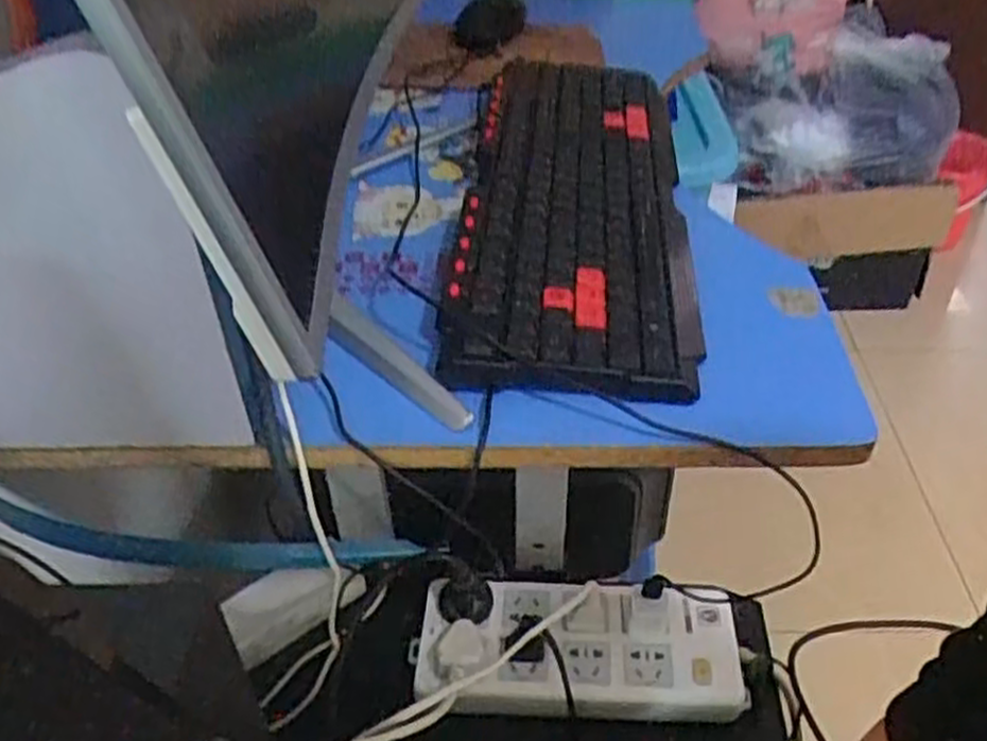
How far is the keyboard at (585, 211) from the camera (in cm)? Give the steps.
Edges: (568, 64), (568, 393)
Physical size ≈ 23.4 cm
Size in pixels = 393 − 64 = 329 px
Focal length ≈ 850 px
Distance from the camera = focal length × physical size ÷ size in pixels = 850 × 23.4 ÷ 329 = 60.5 cm
